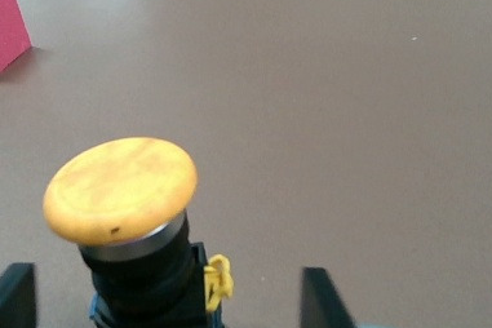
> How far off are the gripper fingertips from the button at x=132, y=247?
6.3 centimeters
